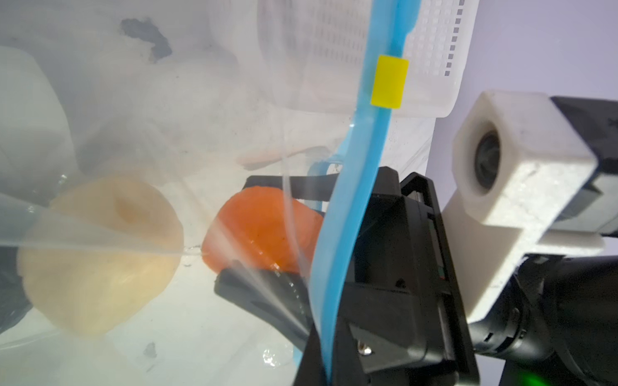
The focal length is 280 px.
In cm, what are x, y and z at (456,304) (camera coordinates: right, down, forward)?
(6.4, 4.5, 11.9)

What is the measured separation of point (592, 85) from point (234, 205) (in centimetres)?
68.2

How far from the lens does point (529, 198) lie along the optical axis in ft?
0.227

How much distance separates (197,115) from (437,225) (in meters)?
0.199

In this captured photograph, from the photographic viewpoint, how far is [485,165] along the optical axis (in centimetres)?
8.1

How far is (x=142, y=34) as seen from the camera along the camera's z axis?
0.194 metres

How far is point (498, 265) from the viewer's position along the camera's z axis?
9.7 centimetres

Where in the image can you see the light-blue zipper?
(354, 198)

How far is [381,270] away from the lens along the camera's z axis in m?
0.140

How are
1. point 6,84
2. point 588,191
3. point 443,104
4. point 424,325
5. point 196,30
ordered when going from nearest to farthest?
1. point 588,191
2. point 424,325
3. point 6,84
4. point 196,30
5. point 443,104

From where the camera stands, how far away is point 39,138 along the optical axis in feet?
0.575

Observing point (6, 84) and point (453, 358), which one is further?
point (6, 84)

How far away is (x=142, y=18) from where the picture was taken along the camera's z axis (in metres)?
0.192

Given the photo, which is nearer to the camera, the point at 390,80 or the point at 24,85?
the point at 390,80

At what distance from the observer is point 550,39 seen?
496mm

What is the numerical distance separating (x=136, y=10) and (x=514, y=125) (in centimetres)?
22.7

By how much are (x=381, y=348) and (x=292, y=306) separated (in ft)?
0.119

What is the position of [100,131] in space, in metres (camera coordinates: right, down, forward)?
(-0.137, -0.039, 0.194)
